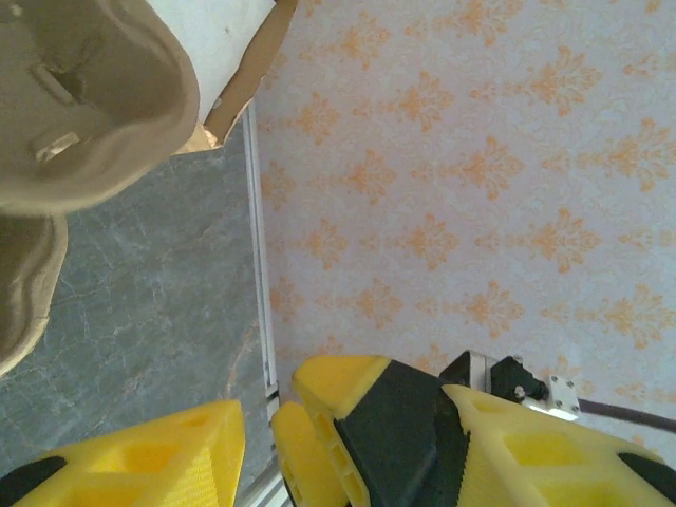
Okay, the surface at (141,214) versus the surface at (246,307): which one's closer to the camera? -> surface at (141,214)
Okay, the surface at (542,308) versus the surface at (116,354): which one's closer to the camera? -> surface at (116,354)
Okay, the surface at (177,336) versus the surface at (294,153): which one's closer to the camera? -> surface at (177,336)
